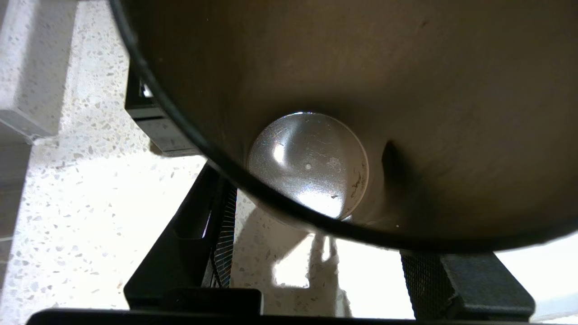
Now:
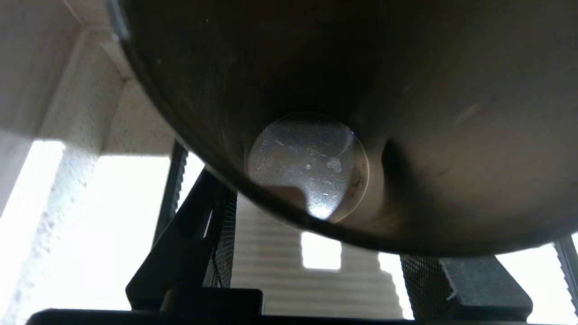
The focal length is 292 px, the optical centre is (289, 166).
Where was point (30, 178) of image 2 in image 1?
out of view
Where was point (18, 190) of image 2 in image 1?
out of view
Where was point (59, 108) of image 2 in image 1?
out of view
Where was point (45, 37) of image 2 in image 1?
out of view
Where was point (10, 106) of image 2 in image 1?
out of view
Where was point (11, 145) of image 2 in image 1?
out of view
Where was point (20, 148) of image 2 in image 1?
out of view
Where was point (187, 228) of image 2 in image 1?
on the gripper
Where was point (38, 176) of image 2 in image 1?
out of view
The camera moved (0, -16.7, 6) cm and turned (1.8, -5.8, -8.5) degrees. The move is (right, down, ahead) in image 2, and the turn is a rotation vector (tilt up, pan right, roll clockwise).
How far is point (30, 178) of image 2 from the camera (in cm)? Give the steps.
In image 1: out of view, so can't triangulate
Depth by eye: about 18.4 cm
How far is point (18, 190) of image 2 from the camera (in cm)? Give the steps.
In image 1: out of view, so can't triangulate
Depth by eye: about 17.8 cm
